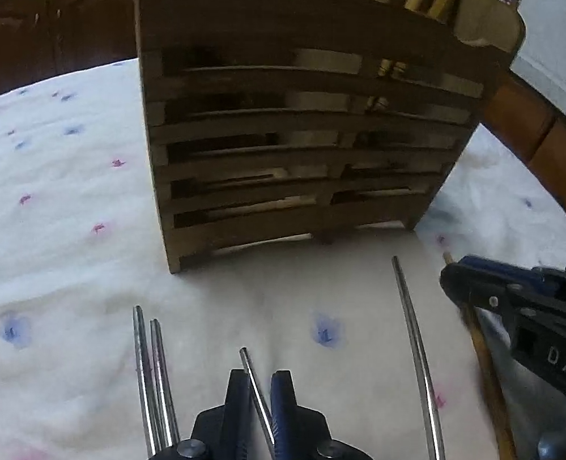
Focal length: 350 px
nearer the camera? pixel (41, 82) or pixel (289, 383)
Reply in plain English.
Pixel (289, 383) is closer to the camera.
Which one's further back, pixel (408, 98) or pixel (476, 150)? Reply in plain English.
Pixel (476, 150), by depth.
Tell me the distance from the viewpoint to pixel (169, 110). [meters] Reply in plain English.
The depth is 0.097 m.
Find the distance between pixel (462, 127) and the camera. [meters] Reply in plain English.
Estimated at 0.138 m.
